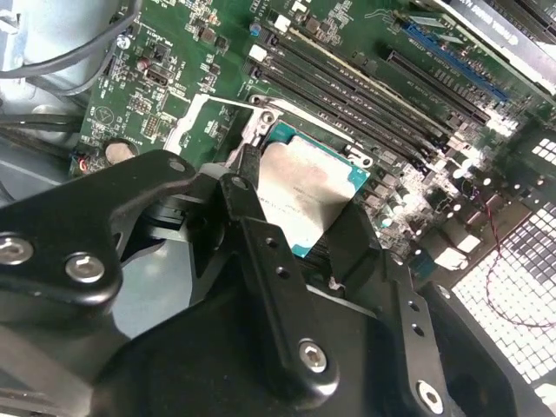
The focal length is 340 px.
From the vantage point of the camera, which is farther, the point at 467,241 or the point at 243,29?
the point at 467,241

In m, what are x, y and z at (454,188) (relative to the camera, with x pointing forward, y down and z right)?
(0.276, -0.015, 0.144)

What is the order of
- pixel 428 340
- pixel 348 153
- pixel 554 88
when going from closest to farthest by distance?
pixel 428 340
pixel 554 88
pixel 348 153

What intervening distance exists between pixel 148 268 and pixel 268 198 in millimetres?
173

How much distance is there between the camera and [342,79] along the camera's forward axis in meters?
0.23

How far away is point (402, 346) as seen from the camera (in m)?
0.08

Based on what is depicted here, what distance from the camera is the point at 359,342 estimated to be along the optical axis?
0.266ft

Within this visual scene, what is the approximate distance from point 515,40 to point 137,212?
0.579 ft

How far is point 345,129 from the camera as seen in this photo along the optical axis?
0.24m

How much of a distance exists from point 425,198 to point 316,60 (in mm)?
144

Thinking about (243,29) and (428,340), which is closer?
(428,340)

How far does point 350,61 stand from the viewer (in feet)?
0.72

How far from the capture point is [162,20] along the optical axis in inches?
8.02

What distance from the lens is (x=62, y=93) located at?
234 mm

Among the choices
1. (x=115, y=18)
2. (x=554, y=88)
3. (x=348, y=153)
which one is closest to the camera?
(x=554, y=88)

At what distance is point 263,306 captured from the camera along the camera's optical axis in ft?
0.23

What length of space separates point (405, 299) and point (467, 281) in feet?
0.72

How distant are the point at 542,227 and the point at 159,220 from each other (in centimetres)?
26.0

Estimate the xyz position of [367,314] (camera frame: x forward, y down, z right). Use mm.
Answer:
(92, 29, 24)

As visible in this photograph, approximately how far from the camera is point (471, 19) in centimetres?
14.9

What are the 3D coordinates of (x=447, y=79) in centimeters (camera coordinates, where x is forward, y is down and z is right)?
(23.1, -8.6, 11.6)

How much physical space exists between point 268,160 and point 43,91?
19.8 cm

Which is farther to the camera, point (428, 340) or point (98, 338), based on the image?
point (428, 340)
